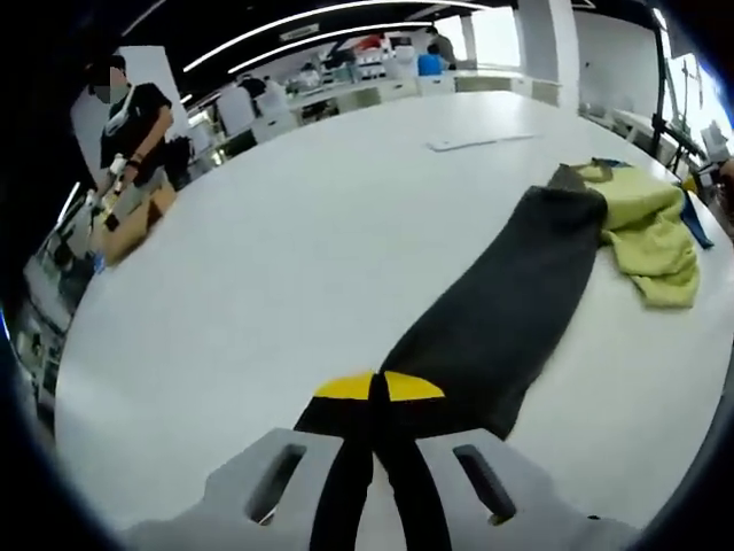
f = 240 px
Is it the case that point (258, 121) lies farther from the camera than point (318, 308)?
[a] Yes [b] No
a

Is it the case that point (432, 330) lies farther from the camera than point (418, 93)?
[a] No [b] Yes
a

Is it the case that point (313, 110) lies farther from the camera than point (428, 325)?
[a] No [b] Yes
b

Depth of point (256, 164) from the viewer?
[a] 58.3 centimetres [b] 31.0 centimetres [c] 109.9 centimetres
a

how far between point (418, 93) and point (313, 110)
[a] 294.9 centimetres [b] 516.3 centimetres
a

